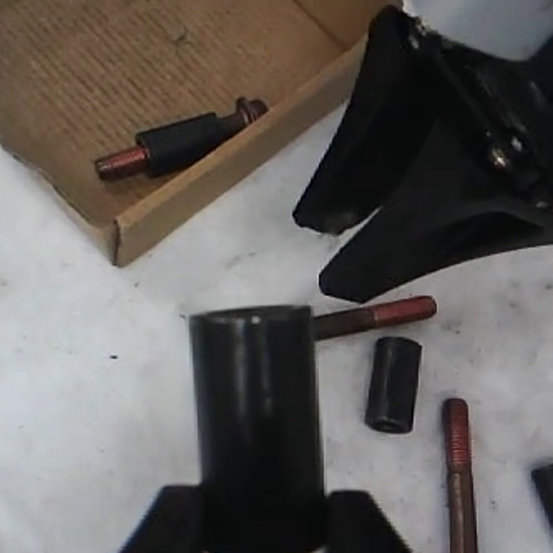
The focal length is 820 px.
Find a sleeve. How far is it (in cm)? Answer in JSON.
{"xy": [256, 432], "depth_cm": 10.9}
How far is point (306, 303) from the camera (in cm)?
32.5
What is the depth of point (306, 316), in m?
0.114
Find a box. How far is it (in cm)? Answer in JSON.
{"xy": [176, 205], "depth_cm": 30.5}
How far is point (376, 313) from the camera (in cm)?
31.8
